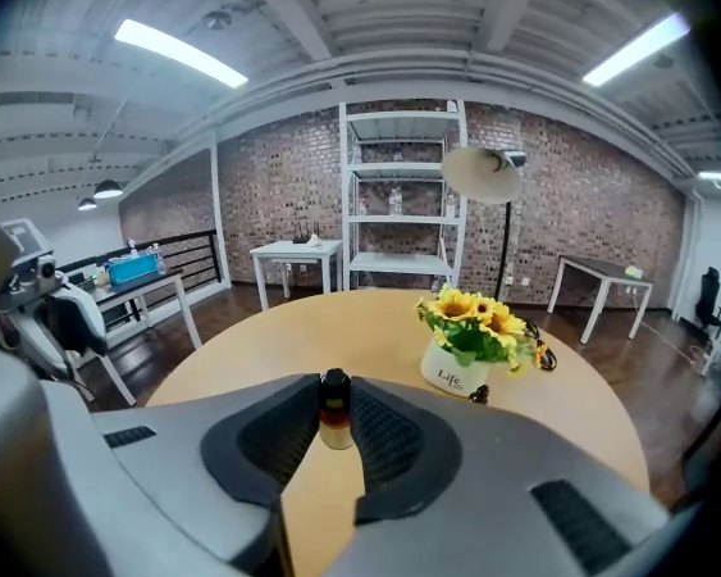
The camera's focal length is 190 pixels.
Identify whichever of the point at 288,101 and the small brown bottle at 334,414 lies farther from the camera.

The point at 288,101

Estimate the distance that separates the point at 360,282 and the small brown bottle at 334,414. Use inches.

92 inches

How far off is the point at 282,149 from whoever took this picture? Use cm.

204 centimetres

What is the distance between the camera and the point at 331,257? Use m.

2.43 metres

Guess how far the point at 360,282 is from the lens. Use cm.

244 centimetres

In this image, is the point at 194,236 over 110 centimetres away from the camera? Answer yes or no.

Yes

